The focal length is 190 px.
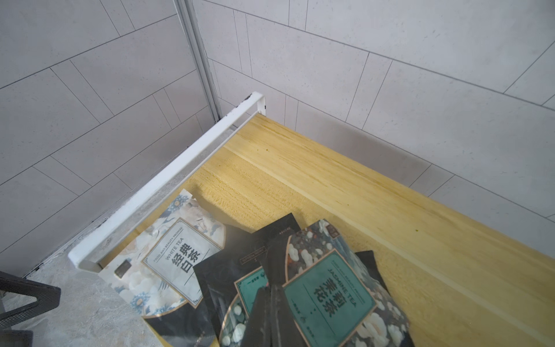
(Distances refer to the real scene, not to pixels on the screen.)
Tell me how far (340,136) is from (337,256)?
37.0cm

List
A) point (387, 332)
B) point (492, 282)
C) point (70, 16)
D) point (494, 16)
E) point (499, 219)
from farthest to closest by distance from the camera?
point (70, 16) > point (499, 219) > point (494, 16) > point (492, 282) > point (387, 332)

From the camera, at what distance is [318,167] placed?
7.09 inches

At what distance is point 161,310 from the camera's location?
0.124 metres

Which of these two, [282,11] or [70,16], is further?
[70,16]

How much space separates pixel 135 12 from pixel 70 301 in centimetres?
63.7

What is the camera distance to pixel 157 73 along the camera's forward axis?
53.9cm

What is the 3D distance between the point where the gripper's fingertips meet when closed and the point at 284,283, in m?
0.022

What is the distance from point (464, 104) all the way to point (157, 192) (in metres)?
0.394

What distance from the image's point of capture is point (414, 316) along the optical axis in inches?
4.79

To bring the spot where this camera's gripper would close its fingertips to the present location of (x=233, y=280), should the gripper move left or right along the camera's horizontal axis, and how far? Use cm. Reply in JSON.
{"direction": "left", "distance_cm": 2.3}

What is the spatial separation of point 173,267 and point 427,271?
6.93 inches

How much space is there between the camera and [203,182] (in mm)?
178

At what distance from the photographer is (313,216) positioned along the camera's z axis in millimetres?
157

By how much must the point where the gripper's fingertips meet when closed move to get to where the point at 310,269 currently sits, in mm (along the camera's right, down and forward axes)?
(25, -2, 23)

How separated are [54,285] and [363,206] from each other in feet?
2.315

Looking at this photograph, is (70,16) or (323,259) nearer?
(323,259)

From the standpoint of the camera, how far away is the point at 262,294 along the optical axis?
8.6cm

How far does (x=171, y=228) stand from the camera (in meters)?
0.149

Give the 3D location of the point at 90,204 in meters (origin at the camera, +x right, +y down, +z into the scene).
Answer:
(-0.531, 0.057, 0.579)

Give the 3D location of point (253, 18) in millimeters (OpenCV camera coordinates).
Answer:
(-33, -317, 401)

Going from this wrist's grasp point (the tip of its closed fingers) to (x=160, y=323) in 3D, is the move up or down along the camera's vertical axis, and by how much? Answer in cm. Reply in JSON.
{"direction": "down", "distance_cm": 3.0}

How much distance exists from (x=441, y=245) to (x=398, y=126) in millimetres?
268

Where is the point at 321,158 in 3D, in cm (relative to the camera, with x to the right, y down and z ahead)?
(5.0, -2.2, 18.5)

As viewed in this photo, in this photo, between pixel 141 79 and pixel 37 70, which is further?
pixel 141 79

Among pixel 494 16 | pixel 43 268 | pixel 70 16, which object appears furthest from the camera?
pixel 43 268

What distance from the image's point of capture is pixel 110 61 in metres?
0.455
